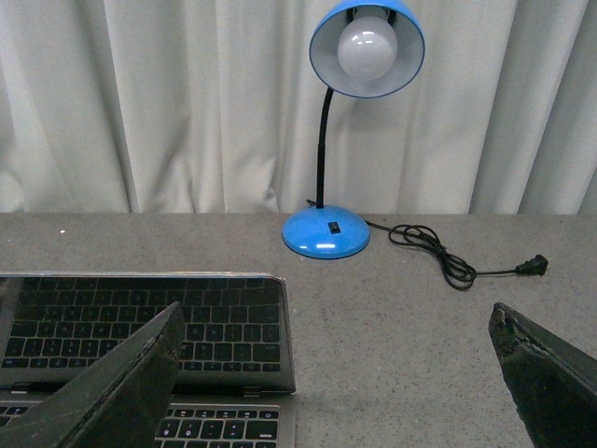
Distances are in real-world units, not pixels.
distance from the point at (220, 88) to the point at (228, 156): 107 millimetres
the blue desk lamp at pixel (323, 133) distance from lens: 558 millimetres
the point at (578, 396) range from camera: 72 millimetres
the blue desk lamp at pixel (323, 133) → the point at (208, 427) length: 411 millimetres
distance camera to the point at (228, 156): 603 millimetres
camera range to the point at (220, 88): 544 millimetres
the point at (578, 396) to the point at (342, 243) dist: 480 millimetres
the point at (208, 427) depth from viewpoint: 320 millimetres
